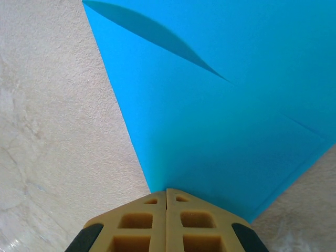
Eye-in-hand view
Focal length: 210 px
Report the depth value at the paper @ <225, 121>. (Unit: millimetres) A rough figure will do. Number only.
73
Looking at this photo, what's the depth of the point at <205, 12> (millimetres)? A rough figure will do. Number only.
66
Compute the norm of the vector from the point at <115, 183> to the paper @ <225, 121>. (Unit: millimetres) A rough figure will do. Number only.
67
Is the point at <115, 183> set back farther from the camera than the point at <321, 90>?
Yep.
depth of the point at <193, 41>
(Unit: millimetres) A rough figure will do. Number only.
71
